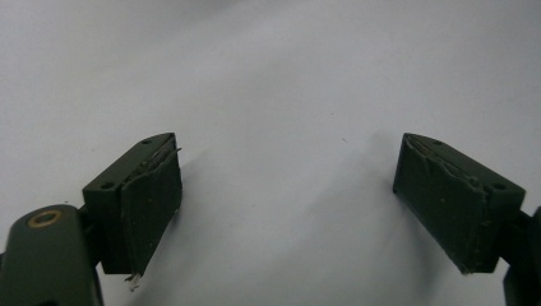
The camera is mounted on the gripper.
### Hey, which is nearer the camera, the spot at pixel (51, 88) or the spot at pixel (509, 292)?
the spot at pixel (509, 292)

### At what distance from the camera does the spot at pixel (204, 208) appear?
~10.1 centimetres

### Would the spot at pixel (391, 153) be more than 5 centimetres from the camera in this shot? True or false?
true

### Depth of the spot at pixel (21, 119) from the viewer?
~11.6 centimetres

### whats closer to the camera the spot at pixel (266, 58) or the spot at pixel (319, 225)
the spot at pixel (319, 225)

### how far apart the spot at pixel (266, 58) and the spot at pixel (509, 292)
~11.8 centimetres

